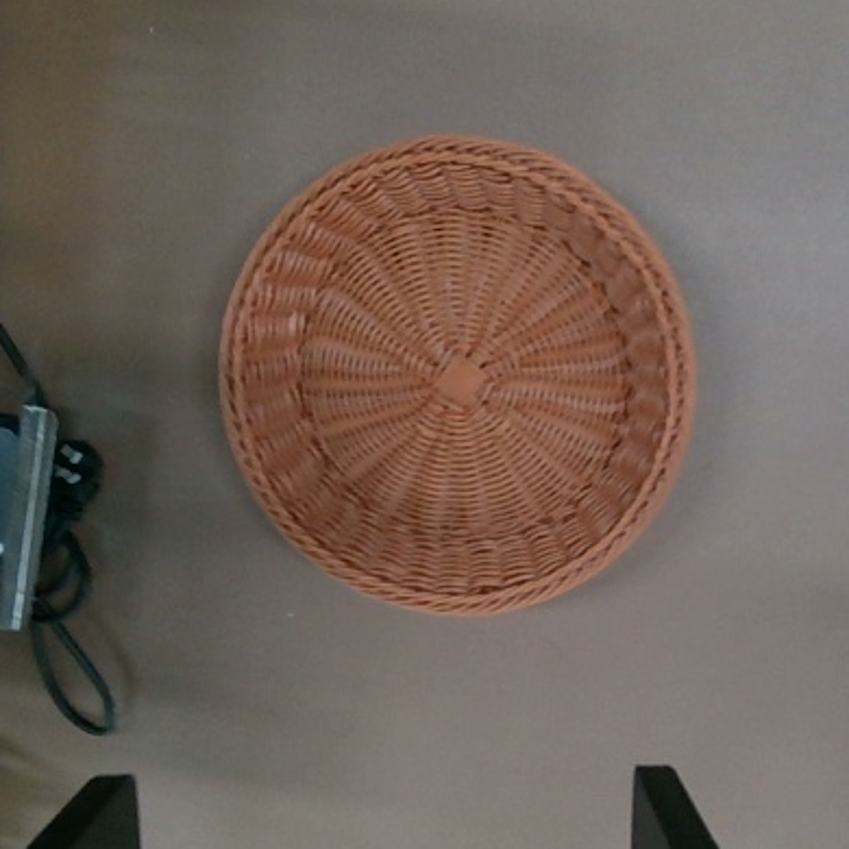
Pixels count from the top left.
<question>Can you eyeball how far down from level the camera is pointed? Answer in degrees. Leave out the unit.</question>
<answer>76</answer>
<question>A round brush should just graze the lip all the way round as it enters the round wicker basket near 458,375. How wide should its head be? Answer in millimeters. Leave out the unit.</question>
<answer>276</answer>
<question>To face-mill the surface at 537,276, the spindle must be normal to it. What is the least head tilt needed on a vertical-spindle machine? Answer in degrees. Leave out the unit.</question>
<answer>3</answer>
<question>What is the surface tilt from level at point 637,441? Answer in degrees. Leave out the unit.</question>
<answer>60</answer>
